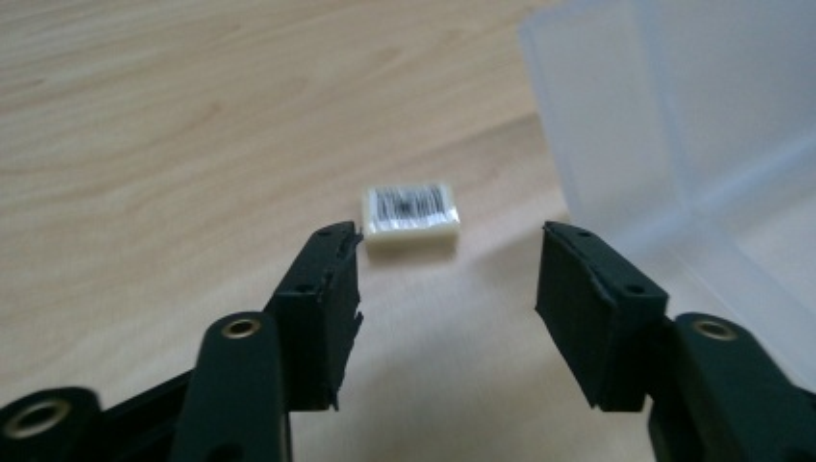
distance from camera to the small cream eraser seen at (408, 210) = 0.148 m
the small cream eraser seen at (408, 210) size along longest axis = 0.033 m
